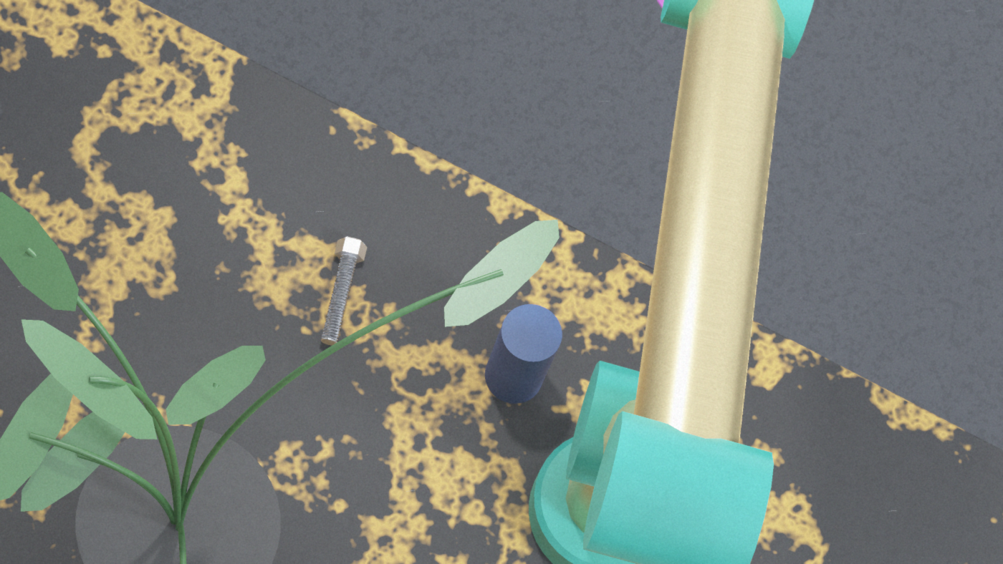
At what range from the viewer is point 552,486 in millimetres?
1832

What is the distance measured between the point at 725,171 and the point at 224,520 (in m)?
0.41

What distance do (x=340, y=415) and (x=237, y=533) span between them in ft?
0.60

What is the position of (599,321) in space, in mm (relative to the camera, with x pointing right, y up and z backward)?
(70, -29, -1918)

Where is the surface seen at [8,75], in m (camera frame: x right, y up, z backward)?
(-0.355, 0.149, -1.925)

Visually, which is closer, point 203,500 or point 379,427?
point 203,500

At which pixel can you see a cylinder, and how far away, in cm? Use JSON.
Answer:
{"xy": [523, 353], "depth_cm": 180.5}

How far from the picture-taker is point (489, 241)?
1.93 m

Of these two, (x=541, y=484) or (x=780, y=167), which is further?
(x=780, y=167)

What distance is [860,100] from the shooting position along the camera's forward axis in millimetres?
2938

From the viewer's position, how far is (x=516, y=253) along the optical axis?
1495 millimetres

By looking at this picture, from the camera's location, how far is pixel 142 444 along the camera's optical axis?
1.72 metres

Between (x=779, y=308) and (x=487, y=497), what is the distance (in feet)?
3.38

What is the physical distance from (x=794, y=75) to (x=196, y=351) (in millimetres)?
1227

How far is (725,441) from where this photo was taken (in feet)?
4.76

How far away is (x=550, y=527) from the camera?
5.973 ft

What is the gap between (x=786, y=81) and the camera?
293.4 cm

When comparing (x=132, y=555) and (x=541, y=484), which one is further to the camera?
(x=541, y=484)
